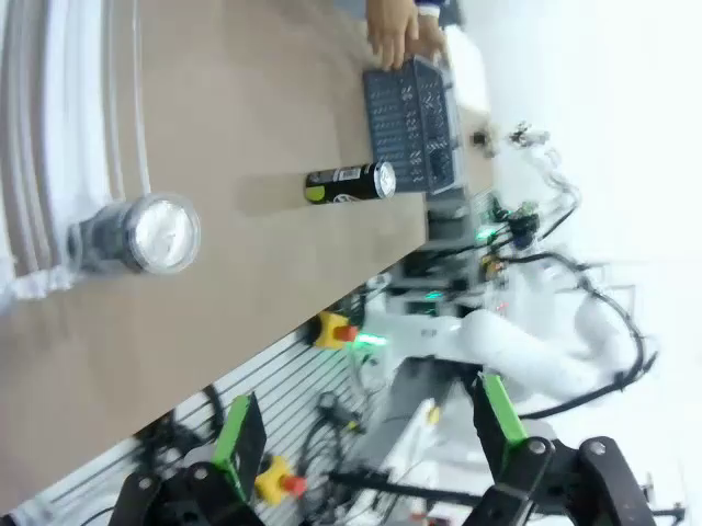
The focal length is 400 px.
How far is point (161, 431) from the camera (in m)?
0.500
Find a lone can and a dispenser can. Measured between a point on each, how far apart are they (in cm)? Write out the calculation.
Lone can: at (351, 182), depth ≈ 59.7 cm
Dispenser can: at (155, 232), depth ≈ 24.3 cm
Gap in the image plane ≈ 17.0 cm
Depth gap = 59.7 − 24.3 = 35.4 cm
Straight-line distance = √(gap in the image plane² + depth gap²) = √(17.0² + 35.4²) = 39.3 cm
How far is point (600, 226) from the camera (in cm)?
356.8
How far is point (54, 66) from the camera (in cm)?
26.8
